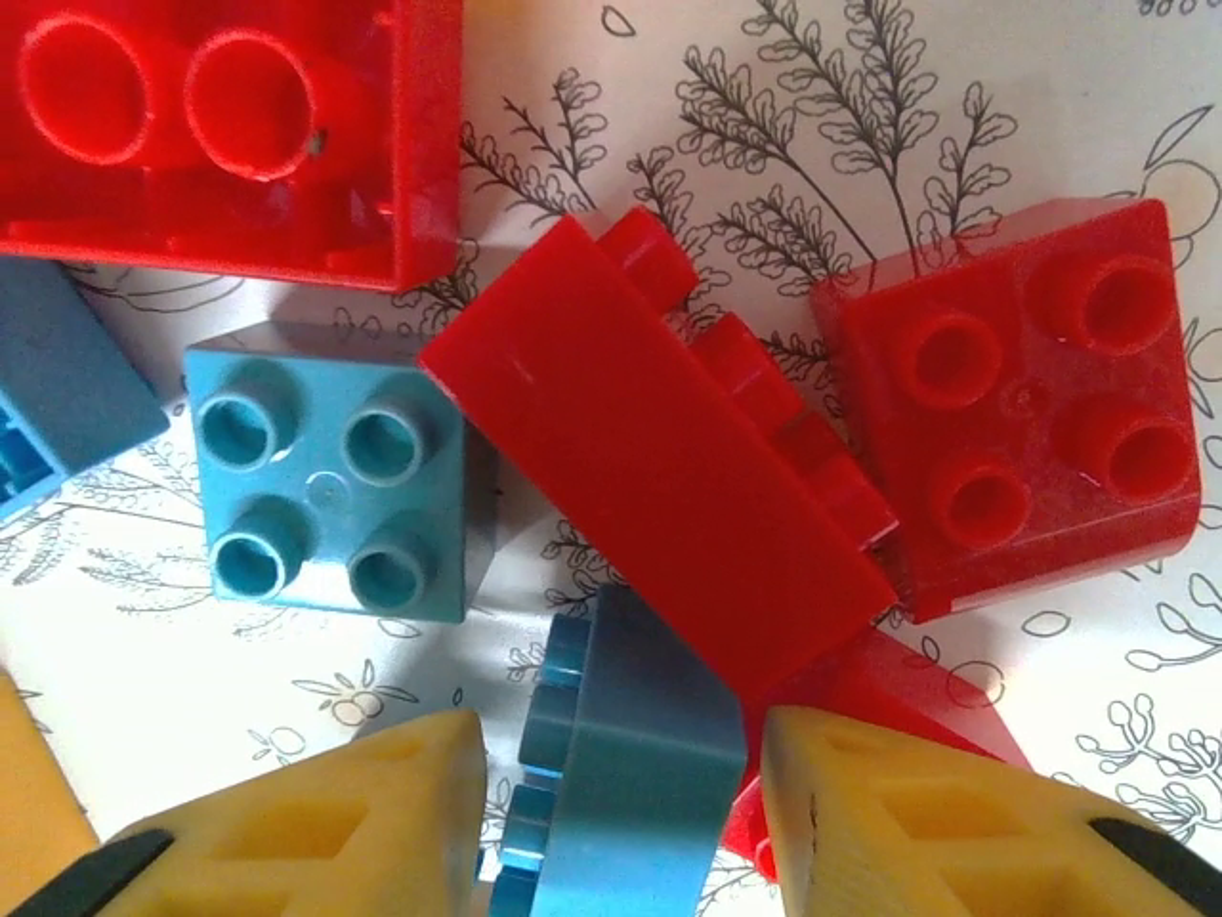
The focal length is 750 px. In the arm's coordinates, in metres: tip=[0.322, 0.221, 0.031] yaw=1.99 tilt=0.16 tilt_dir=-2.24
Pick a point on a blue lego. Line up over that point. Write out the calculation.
Blue lego: pixel (634, 744)
Where the gripper would land: (626, 742)
Gap right in the picture ≈ 0.002 m
Gap up in the picture ≈ 0.009 m
Picture right, in the arm's axes = (cos(yaw), sin(yaw)) = (cos(1.99), sin(1.99)) = (-0.407, 0.913)
Picture up, in the arm's axes = (-sin(yaw), cos(yaw)) = (-0.913, -0.407)
Move = gap right × picture right + gap up × picture up = 0.002 × (-0.407, 0.913) + 0.009 × (-0.913, -0.407) = (-0.009, -0.002) m
New position = tip + move = (0.322, 0.221) + (-0.009, -0.002) = (0.313, 0.219) m
Distance to move = √((-0.009)² + (-0.002)²) = 0.009 m
Lined up before the move (within 0.02 m)? 0.009 < 0.02, so yes
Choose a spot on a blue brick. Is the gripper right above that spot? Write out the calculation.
Blue brick: pixel (79, 405)
Where the gripper would land: (626, 742)
Gap right in the picture ≈ -0.063 m
Gap up in the picture ≈ 0.042 m
Picture right, in the arm's axes = (cos(yaw), sin(yaw)) = (cos(1.99), sin(1.99)) = (-0.407, 0.913)
Picture up, in the arm's axes = (-sin(yaw), cos(yaw)) = (-0.913, -0.407)
Move = gap right × picture right + gap up × picture up = -0.063 × (-0.407, 0.913) + 0.042 × (-0.913, -0.407) = (-0.013, -0.075) m
New position = tip + move = (0.322, 0.221) + (-0.013, -0.075) = (0.309, 0.146) m
Distance to move = √((-0.013)² + (-0.075)²) = 0.076 m
Lined up (within 0.02 m)? 0.076 ≥ 0.02, so no
